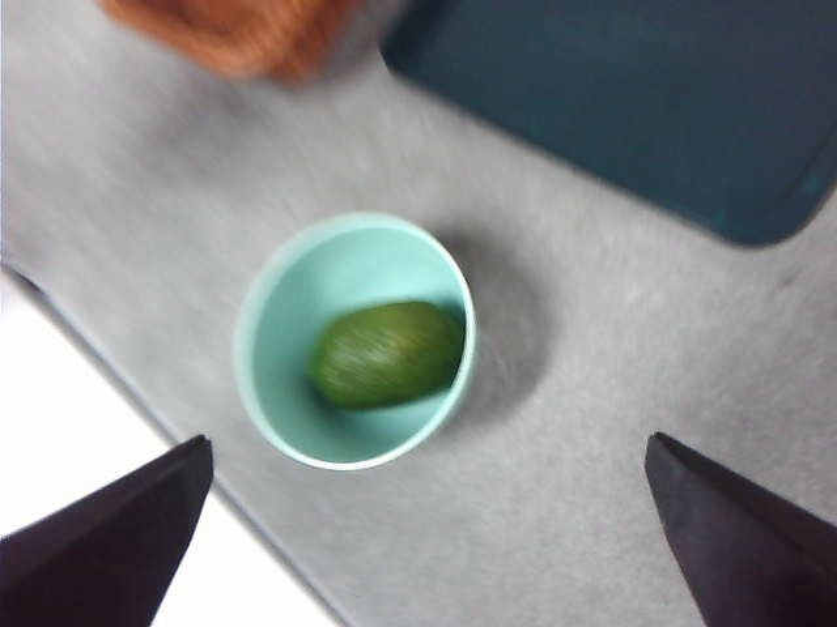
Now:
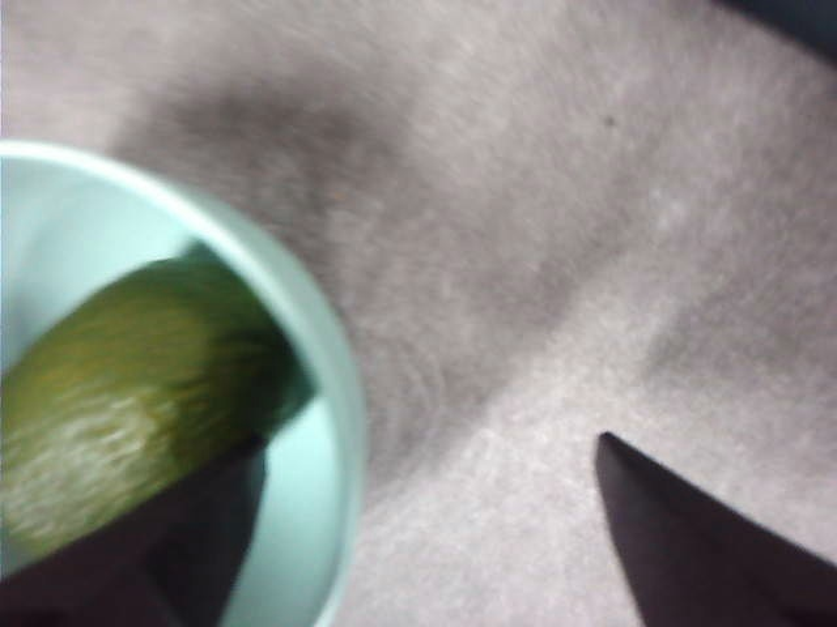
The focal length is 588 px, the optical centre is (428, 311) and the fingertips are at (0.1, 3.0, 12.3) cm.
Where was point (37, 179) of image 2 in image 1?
[385, 240]
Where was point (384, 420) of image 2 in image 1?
[482, 387]
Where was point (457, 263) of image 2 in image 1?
[530, 310]
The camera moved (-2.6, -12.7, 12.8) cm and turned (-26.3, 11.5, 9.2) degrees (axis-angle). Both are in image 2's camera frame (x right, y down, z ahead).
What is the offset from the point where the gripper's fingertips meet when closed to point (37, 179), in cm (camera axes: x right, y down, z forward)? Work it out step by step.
Match in image 1: (385, 240)
Lens distortion: small
Corrected for the turn = (385, 240) rotated by (26.3, -11.5, -9.2) degrees = (202, -62)
Shift in y = -62 - 179 = -241 px
Pixels from centre = -62 - 311 = -373 px
Depth = (focal length · move down - pixels from centre · move ahead) / shift = (588 · (-12.7) - (-373) · 12.8) / (-241) = (-7467.6 - (-4774.4)) / (-241) = -2693.2 / (-241) = 11.2 cm
Right of the camera = (x - centre x) · depth / focal length = (37 - 428) · 11.2 / 588 = -7.4 cm
Down from the camera = (y - centre y) · depth / focal length = (179 - 311) · 11.2 / 588 = -2.5 cm
From the fingertips = (right, down, depth) - fingertips = (-7.4, -2.5, 11.2) - (0.1, 3.0, 12.3) = (-7.5, -5.5, -1.1) cm
Is that point where the fingertips would close? no
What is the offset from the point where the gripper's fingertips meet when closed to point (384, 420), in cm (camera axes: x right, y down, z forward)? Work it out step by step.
Match in image 1: (482, 387)
Lens distortion: small
Corrected for the turn = (482, 387) rotated by (26.3, -11.5, -9.2) degrees = (351, 109)
Shift in y = 109 - 420 = -311 px
Pixels from centre = 109 - 311 = -202 px
Depth = (focal length · move down - pixels from centre · move ahead) / shift = (588 · (-12.7) - (-202) · 12.8) / (-311) = (-7467.6 - (-2585.6)) / (-311) = -4882 / (-311) = 15.7 cm
Right of the camera = (x - centre x) · depth / focal length = (384 - 428) · 15.7 / 588 = -1.2 cm
Down from the camera = (y - centre y) · depth / focal length = (420 - 311) · 15.7 / 588 = 2.9 cm
From the fingertips = (right, down, depth) - fingertips = (-1.2, 2.9, 15.7) - (0.1, 3.0, 12.3) = (-1.3, -0.1, 3.4) cm
Is that point where the fingertips would close? no
